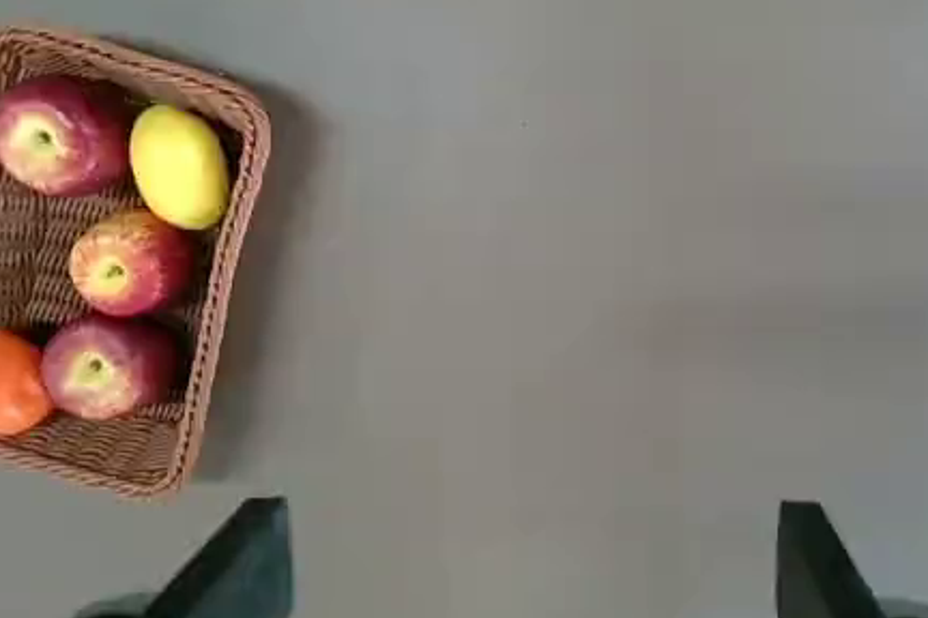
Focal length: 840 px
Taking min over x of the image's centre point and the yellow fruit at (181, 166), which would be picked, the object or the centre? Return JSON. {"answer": "the object"}
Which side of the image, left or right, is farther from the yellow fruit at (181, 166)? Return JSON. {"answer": "right"}
